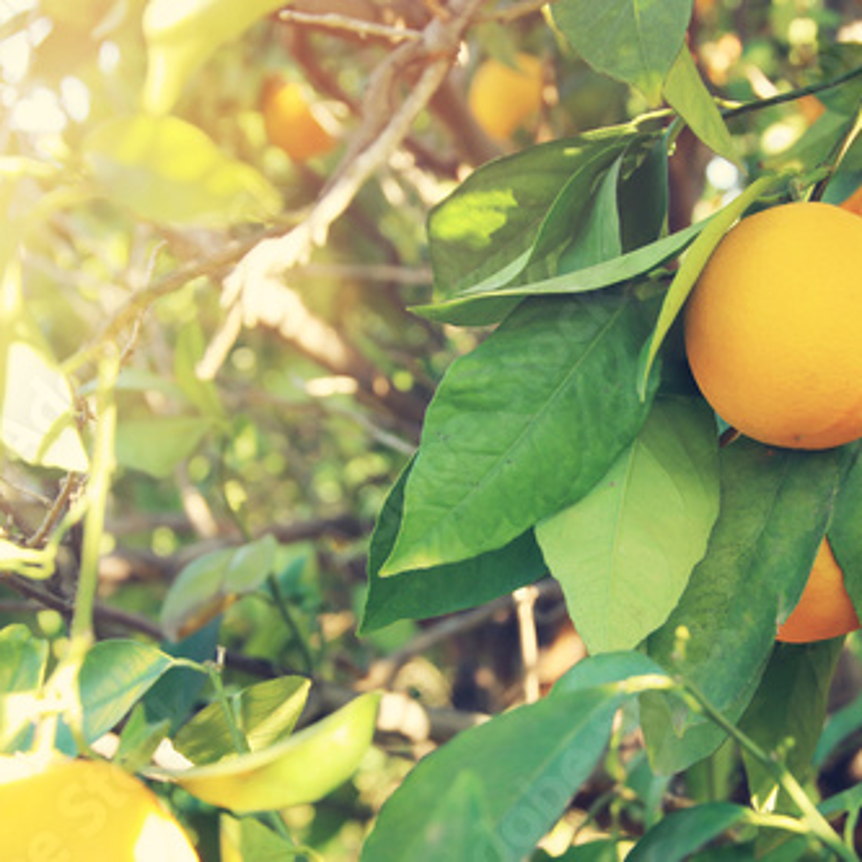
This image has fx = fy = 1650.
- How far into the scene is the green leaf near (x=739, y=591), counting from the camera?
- 53.4 centimeters
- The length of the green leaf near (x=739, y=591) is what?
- 11.3 centimeters
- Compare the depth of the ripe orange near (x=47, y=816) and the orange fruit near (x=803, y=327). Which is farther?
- the orange fruit
